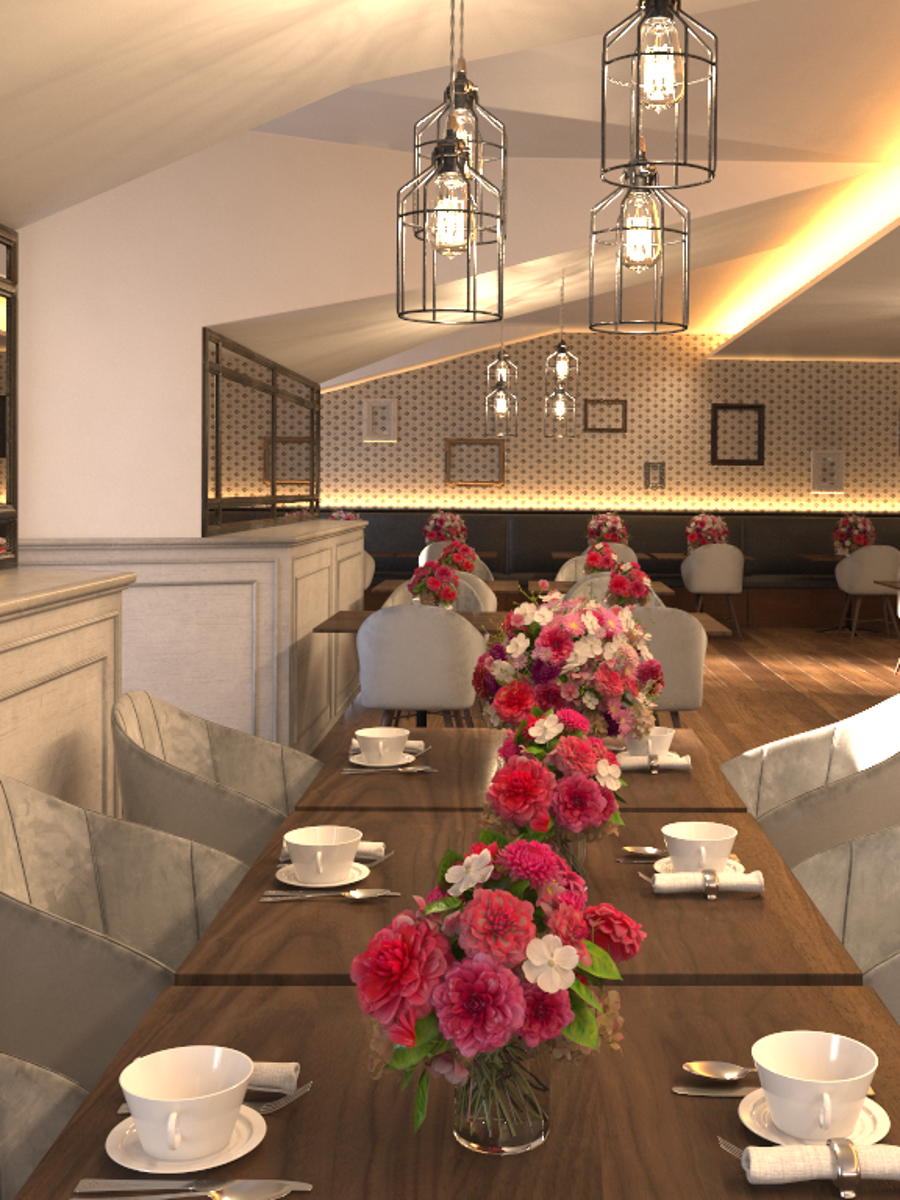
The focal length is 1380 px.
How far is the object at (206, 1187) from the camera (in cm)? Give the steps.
Endpoints: (74, 1189), (310, 1190)
Actual size ≈ 21.2 cm
Size in the image = sqrt((310 - 74)^2 + (1190 - 1189)^2) = 236 px
Depth = focal length * actual size / size in the image = 1380 * 21.2 / 236 = 124.0 cm
